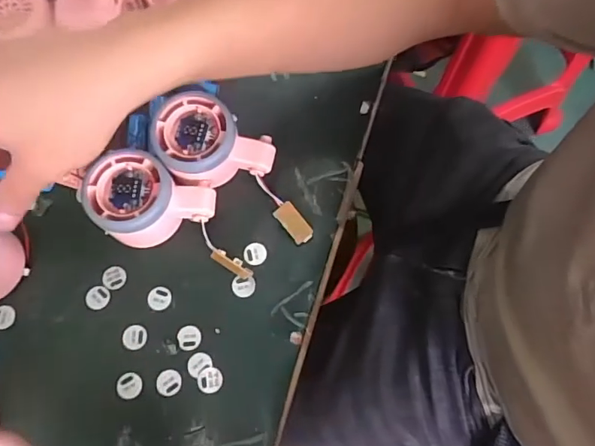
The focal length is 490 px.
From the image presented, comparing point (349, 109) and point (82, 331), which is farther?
point (349, 109)

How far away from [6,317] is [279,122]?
0.25m

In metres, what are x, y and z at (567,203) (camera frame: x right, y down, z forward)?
(0.183, -0.014, 0.332)

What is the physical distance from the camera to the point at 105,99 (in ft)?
0.85

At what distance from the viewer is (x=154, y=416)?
33.0 cm

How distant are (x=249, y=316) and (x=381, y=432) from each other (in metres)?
0.26

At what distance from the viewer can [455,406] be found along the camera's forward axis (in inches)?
19.62

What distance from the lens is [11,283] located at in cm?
35.2

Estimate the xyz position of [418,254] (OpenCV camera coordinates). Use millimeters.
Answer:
(135, 35, 546)

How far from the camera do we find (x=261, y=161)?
1.154ft

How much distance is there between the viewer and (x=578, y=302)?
30.9cm

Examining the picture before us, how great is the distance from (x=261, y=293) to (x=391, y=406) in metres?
0.24

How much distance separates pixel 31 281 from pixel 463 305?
393mm

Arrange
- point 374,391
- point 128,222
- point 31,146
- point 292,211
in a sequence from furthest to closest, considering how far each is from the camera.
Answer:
point 374,391 → point 292,211 → point 128,222 → point 31,146

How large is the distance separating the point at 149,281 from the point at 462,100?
0.45 meters

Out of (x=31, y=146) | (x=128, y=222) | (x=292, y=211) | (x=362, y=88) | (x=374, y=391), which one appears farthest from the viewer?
(x=374, y=391)

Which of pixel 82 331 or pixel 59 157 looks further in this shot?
pixel 82 331

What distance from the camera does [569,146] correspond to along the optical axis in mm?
338

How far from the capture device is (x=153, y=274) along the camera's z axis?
36.0 cm

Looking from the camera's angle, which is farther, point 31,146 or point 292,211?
point 292,211

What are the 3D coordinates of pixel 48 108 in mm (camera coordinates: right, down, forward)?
(-129, -59, 253)

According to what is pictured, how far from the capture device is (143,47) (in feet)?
0.84

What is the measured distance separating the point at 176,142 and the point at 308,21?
12.1 cm
